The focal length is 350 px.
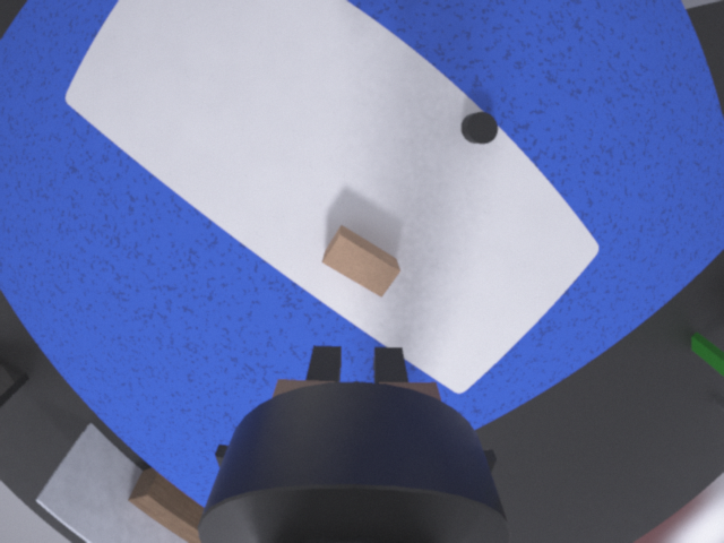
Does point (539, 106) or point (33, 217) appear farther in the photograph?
point (33, 217)

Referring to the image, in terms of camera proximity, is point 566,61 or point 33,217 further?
point 33,217

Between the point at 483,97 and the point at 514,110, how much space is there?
0.115 ft

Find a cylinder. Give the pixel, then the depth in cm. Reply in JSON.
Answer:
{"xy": [479, 128], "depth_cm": 29.4}

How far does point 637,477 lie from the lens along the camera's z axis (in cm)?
160.7

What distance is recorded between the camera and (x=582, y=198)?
33.9 centimetres

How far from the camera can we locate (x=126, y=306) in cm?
37.4

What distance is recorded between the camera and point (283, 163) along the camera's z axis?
0.323 meters

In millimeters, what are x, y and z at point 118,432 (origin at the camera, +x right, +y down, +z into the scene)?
(-416, 275, 458)

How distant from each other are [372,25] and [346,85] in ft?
0.219

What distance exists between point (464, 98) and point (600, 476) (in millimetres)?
2285

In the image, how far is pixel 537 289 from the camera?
37.6 cm

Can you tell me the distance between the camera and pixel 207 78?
289mm

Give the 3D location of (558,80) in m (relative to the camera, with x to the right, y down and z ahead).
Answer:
(0.206, -0.200, 0.294)

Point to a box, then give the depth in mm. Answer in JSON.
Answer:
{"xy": [361, 261], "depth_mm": 320}

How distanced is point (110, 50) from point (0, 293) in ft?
5.441

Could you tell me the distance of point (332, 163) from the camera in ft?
1.064

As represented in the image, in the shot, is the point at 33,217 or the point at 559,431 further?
the point at 559,431

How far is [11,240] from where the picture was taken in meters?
0.336
